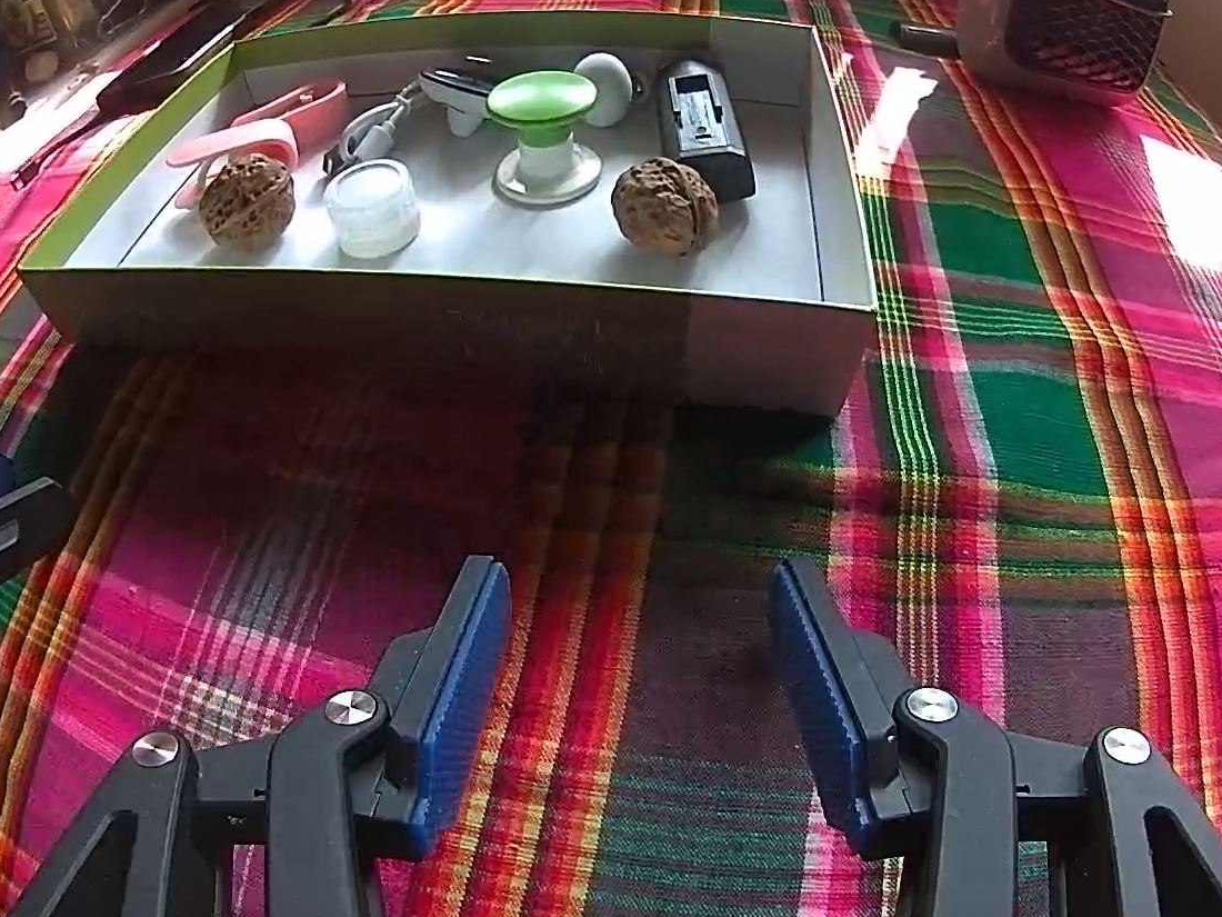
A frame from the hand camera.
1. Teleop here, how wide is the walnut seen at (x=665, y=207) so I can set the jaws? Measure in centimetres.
about 3 centimetres
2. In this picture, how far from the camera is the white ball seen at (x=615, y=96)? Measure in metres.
about 0.21 metres
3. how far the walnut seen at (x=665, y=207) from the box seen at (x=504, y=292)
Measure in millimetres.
about 55 millimetres
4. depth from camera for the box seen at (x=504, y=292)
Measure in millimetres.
about 133 millimetres
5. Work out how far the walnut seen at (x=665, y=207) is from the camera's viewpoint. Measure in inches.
about 7 inches
